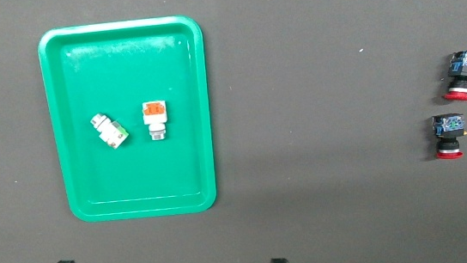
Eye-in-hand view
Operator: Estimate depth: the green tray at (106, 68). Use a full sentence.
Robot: The distance between the lens and the green tray at (106, 68) is 56.1 centimeters.
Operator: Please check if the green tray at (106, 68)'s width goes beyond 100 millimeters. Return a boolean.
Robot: true
